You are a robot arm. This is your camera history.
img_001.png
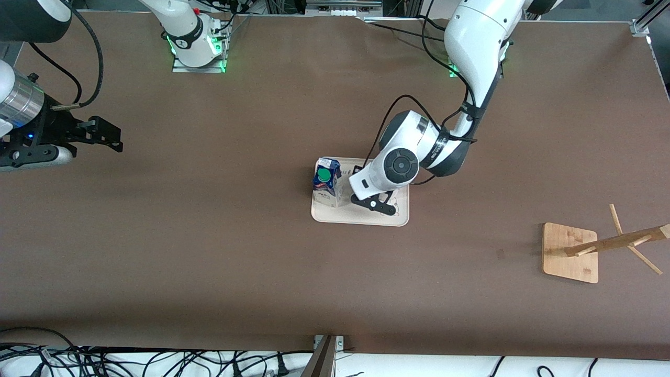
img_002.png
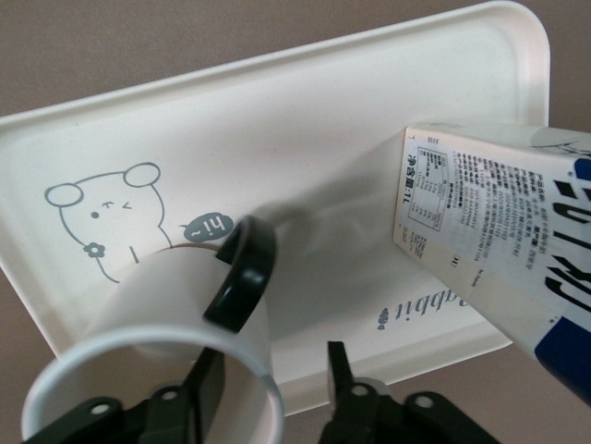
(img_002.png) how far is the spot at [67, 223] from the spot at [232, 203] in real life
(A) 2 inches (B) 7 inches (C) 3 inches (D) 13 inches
(C) 3 inches
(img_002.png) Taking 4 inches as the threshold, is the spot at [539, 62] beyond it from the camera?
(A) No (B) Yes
(B) Yes
